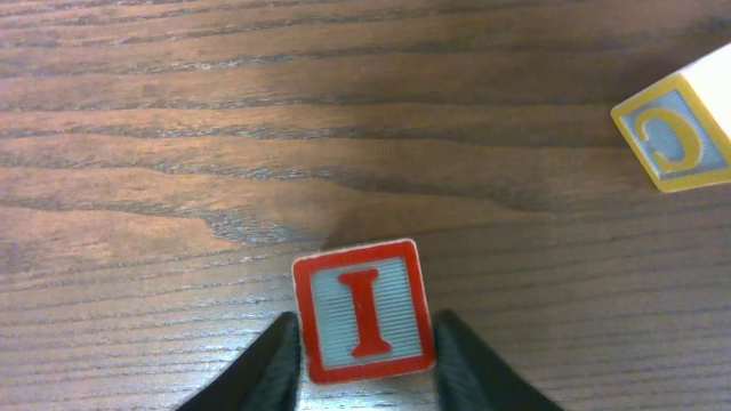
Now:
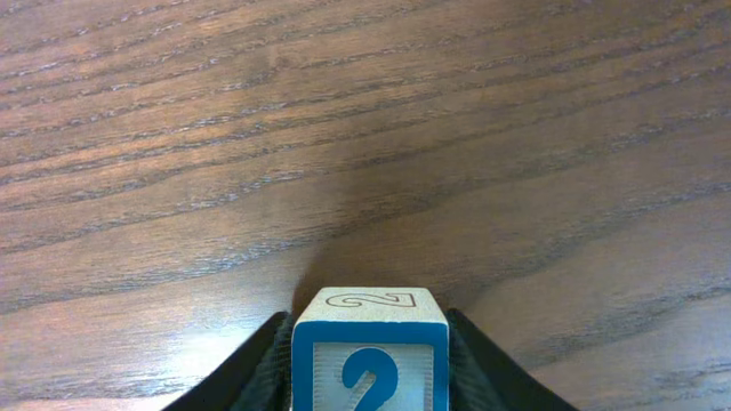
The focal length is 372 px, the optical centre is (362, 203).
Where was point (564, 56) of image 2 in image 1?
out of view
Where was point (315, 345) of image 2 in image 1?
moved
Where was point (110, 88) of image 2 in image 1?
out of view
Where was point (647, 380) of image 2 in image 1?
out of view
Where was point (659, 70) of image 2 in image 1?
out of view
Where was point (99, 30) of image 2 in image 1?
out of view
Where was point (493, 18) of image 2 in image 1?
out of view
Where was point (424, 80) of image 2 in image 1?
out of view
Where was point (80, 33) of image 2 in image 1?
out of view
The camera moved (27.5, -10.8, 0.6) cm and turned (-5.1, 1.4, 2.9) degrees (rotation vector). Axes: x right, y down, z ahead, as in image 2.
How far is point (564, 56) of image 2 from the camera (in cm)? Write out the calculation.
Match in image 1: out of view, so can't triangulate
Depth by eye ≈ 9.7 cm
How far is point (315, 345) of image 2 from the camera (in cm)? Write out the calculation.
Match in image 1: it moved, so can't triangulate
Depth by eye ≈ 7.1 cm
